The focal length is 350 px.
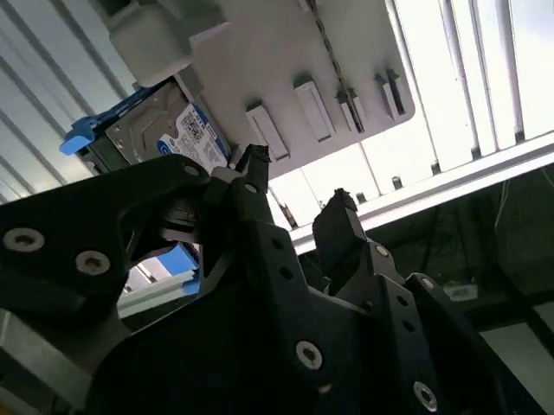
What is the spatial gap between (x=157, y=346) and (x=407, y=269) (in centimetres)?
155.9

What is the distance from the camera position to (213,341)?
6.7cm

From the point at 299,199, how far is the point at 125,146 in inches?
8.63

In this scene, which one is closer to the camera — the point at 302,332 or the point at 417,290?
the point at 302,332

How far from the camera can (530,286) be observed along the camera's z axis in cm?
154.8

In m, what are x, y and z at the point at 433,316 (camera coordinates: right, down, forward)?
(0.048, 0.034, 0.104)

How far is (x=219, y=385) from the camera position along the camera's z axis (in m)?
0.060

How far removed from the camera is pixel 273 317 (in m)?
0.067

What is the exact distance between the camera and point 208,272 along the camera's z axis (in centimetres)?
10.3

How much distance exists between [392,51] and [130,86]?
23.2 cm

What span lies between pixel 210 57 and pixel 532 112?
29.5cm

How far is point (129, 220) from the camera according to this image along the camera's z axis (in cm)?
8.3

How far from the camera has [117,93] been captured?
0.314 m

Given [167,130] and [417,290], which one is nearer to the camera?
[417,290]

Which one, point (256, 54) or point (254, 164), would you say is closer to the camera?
point (254, 164)

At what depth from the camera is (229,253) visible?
0.093 meters

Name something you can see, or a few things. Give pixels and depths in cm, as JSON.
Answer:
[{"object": "fixture", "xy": [286, 52], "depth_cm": 28.4}]

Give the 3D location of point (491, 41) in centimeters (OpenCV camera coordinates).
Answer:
(18.0, -13.7, 28.3)
